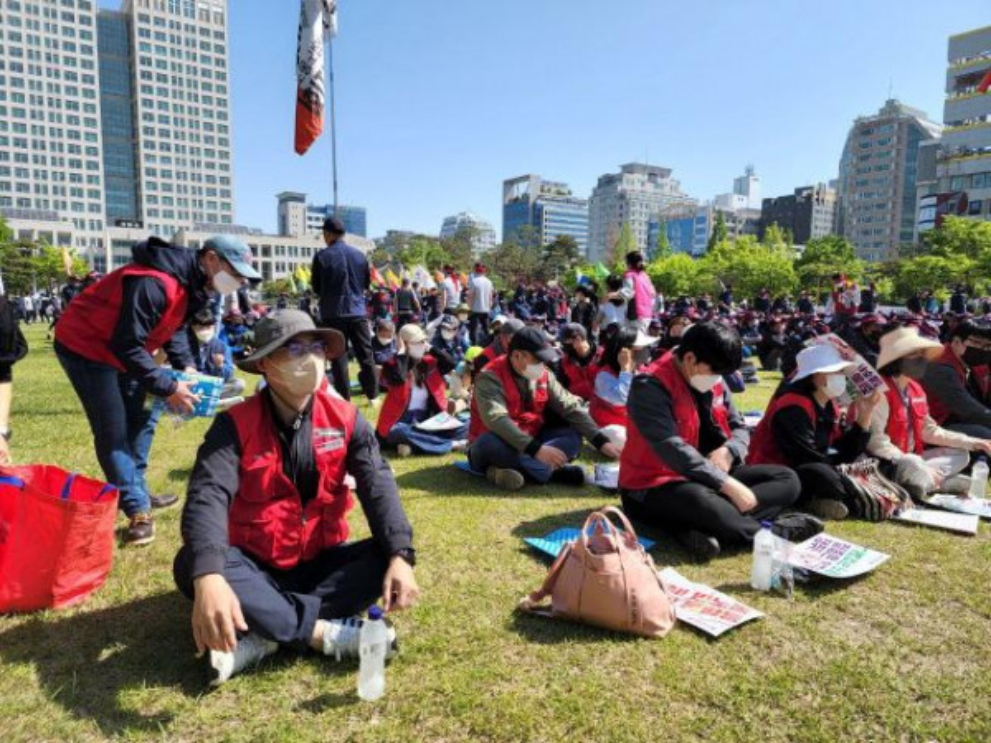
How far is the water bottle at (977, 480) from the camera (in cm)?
457.0
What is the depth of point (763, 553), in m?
3.137
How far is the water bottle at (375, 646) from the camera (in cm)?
224.2
